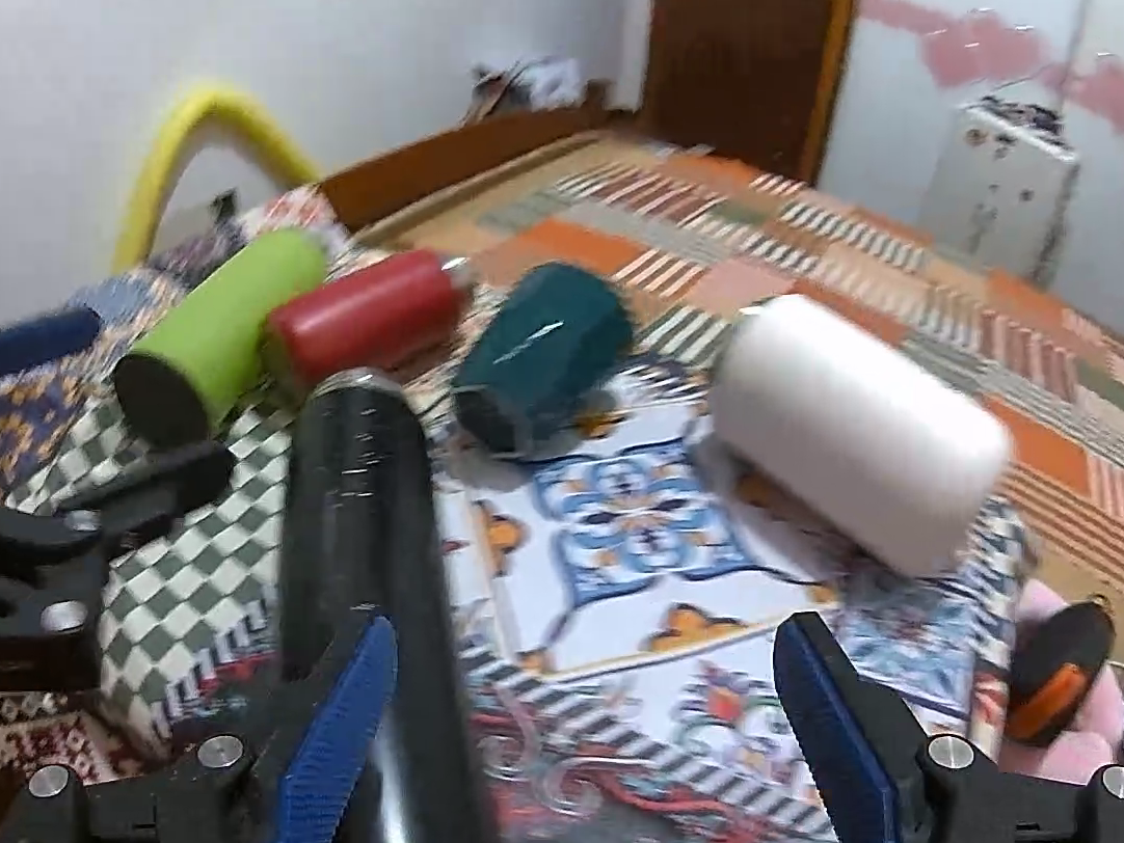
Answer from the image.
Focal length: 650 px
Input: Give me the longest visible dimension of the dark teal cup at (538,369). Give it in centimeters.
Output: approximately 10.2 centimeters
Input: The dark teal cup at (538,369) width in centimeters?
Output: approximately 6.0 centimeters
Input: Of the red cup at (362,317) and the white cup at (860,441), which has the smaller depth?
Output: the white cup
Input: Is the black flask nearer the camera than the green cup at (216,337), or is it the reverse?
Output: the black flask
